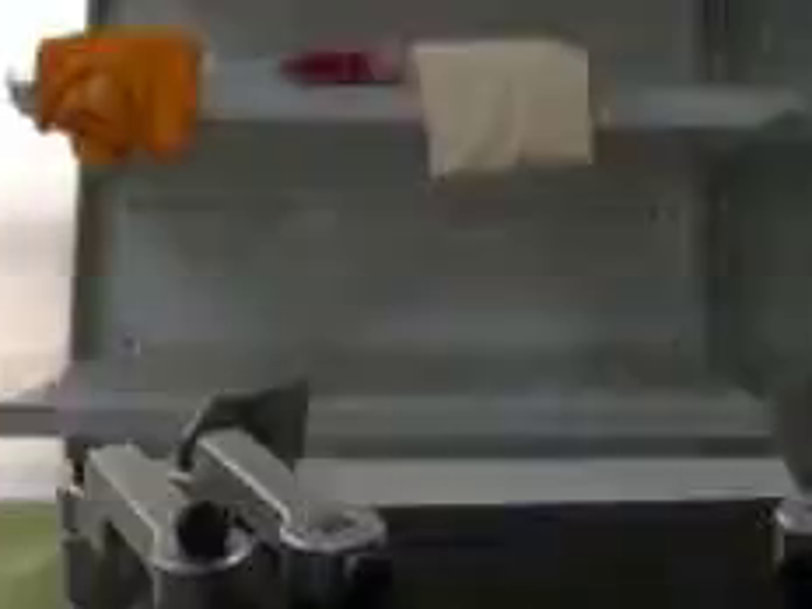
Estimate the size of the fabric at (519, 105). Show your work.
Real size ≈ 19.8 cm
Endpoints: (420, 111), (591, 101)
Apparent size = sqrt((591 - 420)^2 + (111 - 101)^2) = 171 px
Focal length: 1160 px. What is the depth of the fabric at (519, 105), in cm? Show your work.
Distance = focal length * real size / apparent size = 1160 * 19.8 / 171 = 134.3 cm
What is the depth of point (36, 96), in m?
1.316
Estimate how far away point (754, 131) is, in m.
1.447
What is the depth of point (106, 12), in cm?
171.2
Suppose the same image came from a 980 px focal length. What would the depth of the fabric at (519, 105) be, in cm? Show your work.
Distance = focal length * real size / apparent size = 980 * 19.8 / 171 = 113.5 cm
